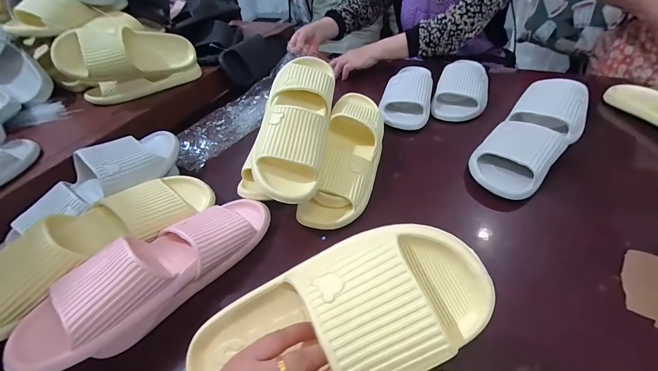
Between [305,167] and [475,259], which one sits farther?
[305,167]

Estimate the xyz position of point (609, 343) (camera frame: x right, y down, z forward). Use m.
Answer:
(0.299, 0.168, 0.314)

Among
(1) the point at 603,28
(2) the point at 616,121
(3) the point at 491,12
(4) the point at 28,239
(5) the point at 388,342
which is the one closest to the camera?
(5) the point at 388,342

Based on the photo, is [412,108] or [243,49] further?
[243,49]

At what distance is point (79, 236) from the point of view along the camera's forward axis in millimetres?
403

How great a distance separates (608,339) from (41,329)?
58.1cm

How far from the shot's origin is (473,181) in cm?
49.0

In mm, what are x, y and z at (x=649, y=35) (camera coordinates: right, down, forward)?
(707, -330, 650)

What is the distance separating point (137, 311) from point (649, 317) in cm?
55.9

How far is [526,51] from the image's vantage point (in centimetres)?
183.0

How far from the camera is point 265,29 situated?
897 mm

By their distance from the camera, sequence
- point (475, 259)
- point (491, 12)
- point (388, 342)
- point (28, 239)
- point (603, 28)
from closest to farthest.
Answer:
point (388, 342) < point (475, 259) < point (28, 239) < point (491, 12) < point (603, 28)

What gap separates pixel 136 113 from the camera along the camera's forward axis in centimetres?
60.1

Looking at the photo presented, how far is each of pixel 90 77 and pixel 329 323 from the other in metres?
0.641

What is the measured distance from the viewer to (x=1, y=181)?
45.6 centimetres

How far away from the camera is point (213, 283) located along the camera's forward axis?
15.67 inches

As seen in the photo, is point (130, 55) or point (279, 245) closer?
point (279, 245)

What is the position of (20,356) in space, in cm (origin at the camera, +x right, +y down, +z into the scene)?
(-28.4, 15.7, 27.2)

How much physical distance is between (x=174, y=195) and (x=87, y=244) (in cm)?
12.6

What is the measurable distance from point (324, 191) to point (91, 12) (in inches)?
27.03

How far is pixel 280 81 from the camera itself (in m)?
0.505

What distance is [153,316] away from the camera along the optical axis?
34.4cm

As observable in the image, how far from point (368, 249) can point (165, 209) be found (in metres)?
0.338
